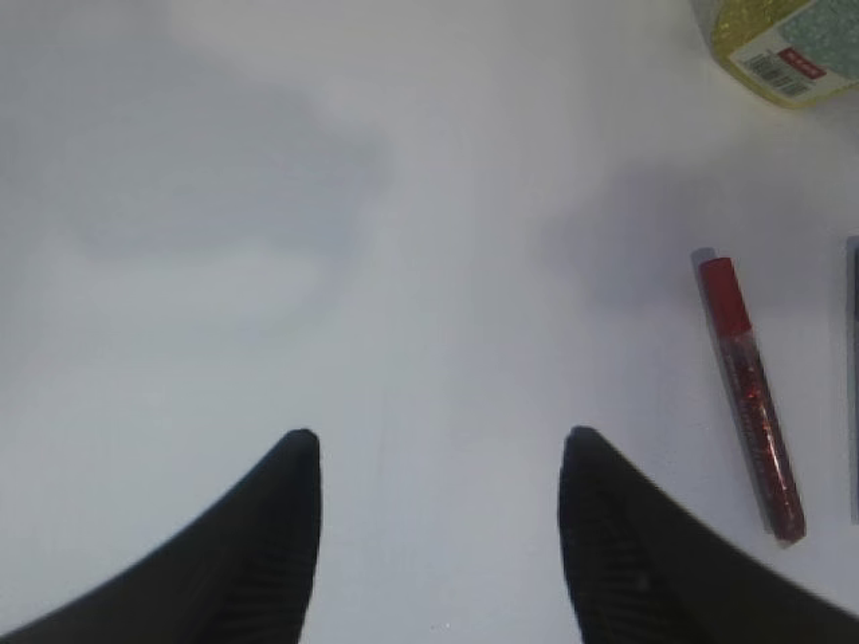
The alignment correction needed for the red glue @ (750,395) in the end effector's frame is 5.2 inches to the right and 2.6 inches down.
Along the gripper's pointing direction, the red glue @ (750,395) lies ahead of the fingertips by 5.8 inches.
